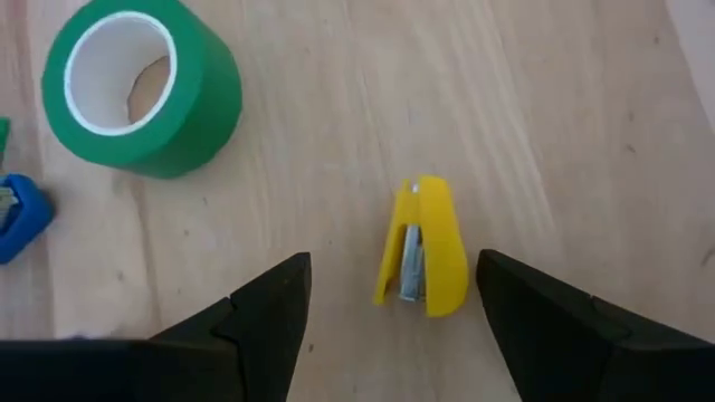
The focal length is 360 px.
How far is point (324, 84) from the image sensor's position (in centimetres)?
13.0

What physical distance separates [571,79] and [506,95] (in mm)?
20

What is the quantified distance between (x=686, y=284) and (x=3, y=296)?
0.803ft

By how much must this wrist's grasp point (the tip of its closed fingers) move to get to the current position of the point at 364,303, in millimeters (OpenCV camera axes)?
(-8, 14, 10)

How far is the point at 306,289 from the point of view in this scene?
96mm

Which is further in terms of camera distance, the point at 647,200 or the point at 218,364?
the point at 647,200

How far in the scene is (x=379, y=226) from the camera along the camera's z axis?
121mm

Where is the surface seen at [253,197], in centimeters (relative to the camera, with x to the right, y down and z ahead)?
(-3.8, -0.2, 13.1)

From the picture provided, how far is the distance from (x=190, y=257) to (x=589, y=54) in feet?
0.501

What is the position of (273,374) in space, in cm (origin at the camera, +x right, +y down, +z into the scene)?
(-1.7, 3.5, 7.4)

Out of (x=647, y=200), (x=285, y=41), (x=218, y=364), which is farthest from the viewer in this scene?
(x=285, y=41)

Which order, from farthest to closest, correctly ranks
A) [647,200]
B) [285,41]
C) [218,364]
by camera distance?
[285,41] → [647,200] → [218,364]

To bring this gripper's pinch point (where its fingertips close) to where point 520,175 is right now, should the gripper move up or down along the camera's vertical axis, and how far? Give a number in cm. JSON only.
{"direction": "up", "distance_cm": 2.7}

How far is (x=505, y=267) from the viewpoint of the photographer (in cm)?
9.0

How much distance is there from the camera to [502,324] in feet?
0.297

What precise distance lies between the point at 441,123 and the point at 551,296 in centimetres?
6.7

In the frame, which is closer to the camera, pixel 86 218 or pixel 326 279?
pixel 326 279

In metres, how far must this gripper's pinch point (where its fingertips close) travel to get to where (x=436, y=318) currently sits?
0.023

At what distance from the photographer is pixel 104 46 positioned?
4.95 inches

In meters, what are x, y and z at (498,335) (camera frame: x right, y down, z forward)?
(0.036, 0.034, 0.093)

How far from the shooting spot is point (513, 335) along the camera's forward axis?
0.085 m

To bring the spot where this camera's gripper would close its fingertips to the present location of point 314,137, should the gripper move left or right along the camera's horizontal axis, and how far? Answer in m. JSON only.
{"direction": "left", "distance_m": 0.026}

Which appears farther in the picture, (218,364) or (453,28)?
(453,28)

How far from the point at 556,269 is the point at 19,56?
0.234m

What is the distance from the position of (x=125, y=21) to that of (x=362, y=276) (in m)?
0.117

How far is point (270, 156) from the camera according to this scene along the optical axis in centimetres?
13.1

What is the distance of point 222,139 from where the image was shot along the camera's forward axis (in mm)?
132
